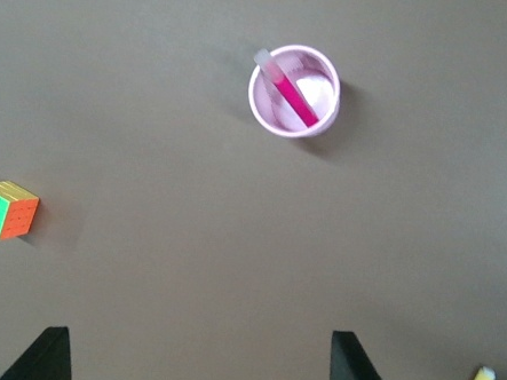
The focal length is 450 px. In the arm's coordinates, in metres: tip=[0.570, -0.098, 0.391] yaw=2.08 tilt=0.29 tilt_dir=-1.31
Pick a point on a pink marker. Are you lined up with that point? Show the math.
Pink marker: pixel (272, 71)
Going straight down, the gripper lands at: (311, 232)
Offset right in the image ~ -0.022 m
Offset up in the image ~ 0.172 m
Image right, in the arm's axes = (cos(yaw), sin(yaw)) = (cos(2.08), sin(2.08)) = (-0.487, 0.873)
Image up, in the arm's axes = (-sin(yaw), cos(yaw)) = (-0.873, -0.487)
Move = offset right * image right + offset up * image up = -0.022 * (-0.487, 0.873) + 0.172 * (-0.873, -0.487) = (-0.139, -0.103) m
Target = tip + move = (0.570, -0.098) + (-0.139, -0.103) = (0.431, -0.201) m
Distance to move = sqrt((-0.139)**2 + (-0.103)**2) = 0.173 m
Lined up (within 0.02 m)? 0.173 >= 0.02, so no
